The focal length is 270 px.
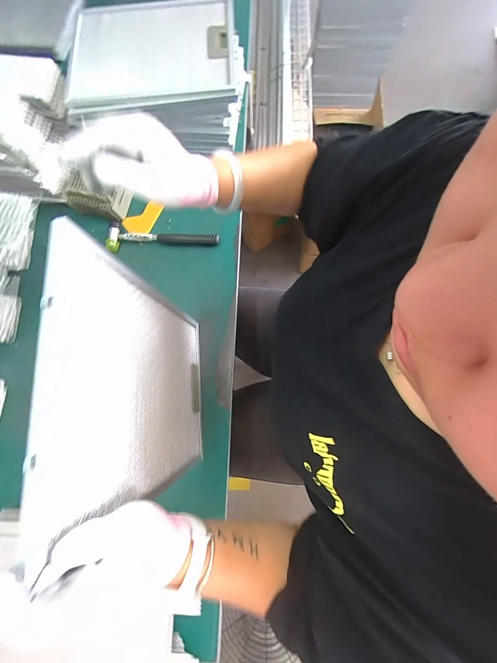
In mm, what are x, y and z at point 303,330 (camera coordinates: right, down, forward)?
(64, -1, 311)

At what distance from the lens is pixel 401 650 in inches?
7.77

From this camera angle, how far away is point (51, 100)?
59.5 cm

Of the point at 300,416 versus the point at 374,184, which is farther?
the point at 300,416

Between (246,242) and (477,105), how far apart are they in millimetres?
1659

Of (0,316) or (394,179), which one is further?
(0,316)

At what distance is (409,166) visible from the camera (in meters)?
0.221

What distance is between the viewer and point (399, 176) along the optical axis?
0.227m

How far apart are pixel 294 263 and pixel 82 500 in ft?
4.442

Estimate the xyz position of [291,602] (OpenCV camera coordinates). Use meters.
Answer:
(0.047, 0.295, 0.290)

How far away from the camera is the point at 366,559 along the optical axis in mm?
223

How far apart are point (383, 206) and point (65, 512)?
361 millimetres

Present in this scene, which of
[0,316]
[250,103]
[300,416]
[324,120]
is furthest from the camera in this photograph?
[324,120]

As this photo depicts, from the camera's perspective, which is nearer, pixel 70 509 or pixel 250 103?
pixel 70 509

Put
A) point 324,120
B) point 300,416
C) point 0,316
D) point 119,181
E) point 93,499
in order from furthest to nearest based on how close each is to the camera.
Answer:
point 324,120 > point 0,316 > point 300,416 > point 119,181 > point 93,499

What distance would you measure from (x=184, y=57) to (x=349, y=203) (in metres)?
0.685

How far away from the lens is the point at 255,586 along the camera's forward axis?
28.7 cm

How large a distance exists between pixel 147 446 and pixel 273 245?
1.235 metres

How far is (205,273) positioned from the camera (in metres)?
0.610

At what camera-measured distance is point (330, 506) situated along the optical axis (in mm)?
269

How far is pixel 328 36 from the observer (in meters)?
1.104

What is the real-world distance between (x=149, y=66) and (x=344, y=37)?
927 mm

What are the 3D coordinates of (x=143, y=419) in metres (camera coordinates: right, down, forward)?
(-0.125, 0.103, 0.316)
